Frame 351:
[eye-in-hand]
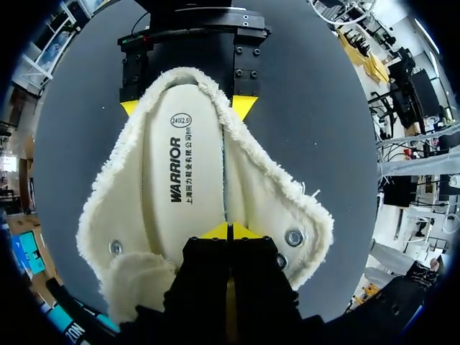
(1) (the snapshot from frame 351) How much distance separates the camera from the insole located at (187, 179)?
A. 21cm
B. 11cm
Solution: B
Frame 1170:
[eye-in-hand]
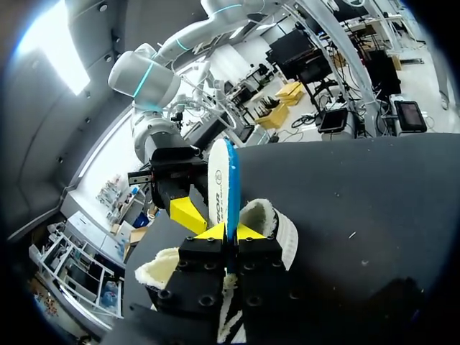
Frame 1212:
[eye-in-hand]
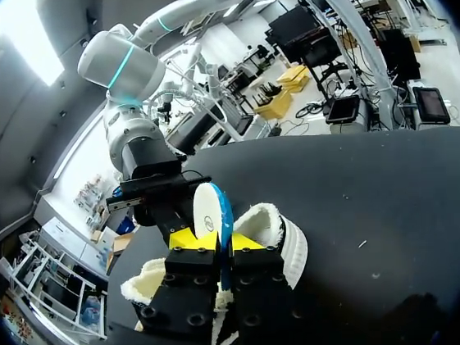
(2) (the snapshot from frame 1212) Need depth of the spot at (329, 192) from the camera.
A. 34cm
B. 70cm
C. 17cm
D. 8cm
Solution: C
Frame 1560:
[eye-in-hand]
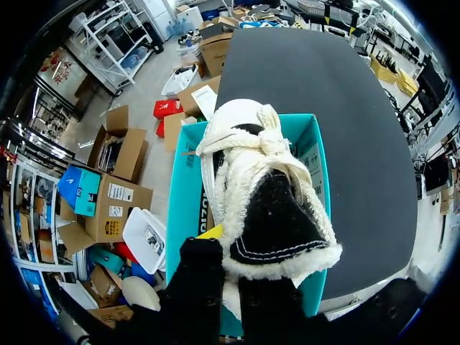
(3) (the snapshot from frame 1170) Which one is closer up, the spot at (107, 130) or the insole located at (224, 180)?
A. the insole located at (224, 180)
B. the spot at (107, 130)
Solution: A
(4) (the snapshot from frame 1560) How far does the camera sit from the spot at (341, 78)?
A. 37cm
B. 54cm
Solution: A
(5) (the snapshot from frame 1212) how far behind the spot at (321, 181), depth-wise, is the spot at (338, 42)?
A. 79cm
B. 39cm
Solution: B
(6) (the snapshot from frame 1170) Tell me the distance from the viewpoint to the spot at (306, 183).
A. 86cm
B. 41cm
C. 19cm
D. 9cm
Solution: C
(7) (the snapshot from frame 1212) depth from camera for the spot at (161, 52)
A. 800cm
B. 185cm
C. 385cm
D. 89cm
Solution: C
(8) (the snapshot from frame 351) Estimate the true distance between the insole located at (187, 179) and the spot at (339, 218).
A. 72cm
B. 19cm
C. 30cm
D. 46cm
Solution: B
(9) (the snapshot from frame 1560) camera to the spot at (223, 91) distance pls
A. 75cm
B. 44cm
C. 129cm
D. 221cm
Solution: B
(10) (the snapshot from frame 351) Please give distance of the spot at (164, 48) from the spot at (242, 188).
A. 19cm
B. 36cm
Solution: A
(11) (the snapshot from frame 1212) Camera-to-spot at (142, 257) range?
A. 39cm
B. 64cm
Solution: A
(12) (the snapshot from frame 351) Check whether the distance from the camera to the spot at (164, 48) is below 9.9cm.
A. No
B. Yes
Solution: A
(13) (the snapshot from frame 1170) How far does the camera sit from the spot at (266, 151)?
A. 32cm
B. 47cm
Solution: A
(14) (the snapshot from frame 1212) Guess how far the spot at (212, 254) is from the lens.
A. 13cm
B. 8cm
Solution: B
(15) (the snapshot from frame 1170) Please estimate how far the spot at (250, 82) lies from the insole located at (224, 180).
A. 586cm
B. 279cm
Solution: A
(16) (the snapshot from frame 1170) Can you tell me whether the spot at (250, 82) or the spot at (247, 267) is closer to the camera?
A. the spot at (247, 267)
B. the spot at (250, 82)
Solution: A
